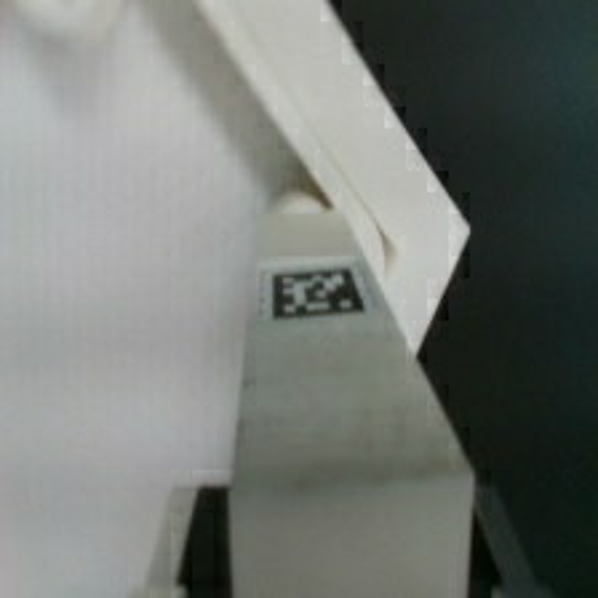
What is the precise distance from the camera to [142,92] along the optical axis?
16.5 centimetres

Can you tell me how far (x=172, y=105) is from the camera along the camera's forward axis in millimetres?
167

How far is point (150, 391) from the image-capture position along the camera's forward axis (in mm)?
181

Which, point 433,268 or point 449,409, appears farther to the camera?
point 449,409

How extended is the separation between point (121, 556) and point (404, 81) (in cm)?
17.0

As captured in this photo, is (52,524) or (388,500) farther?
(52,524)

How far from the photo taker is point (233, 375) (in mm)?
183

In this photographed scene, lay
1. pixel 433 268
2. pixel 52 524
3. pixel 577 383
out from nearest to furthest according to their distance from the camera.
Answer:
pixel 433 268, pixel 52 524, pixel 577 383

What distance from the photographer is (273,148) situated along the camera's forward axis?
0.568ft

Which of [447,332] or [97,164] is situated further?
[447,332]

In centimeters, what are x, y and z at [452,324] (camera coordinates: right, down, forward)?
(6.8, 0.8, 19.4)

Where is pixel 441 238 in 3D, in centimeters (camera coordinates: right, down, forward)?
(5.2, -1.2, 15.9)

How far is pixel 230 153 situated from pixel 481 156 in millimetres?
109

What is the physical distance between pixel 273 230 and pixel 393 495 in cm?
8.1

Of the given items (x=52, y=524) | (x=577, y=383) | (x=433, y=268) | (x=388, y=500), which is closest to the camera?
(x=388, y=500)

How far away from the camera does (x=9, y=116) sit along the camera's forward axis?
161 mm

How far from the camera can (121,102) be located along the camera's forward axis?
0.542ft

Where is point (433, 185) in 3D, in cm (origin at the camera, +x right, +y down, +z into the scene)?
(4.8, -2.3, 15.6)

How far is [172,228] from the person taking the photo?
17.3cm

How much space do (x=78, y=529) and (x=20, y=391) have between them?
0.136 ft

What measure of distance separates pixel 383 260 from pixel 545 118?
0.090 m

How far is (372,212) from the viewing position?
155 mm
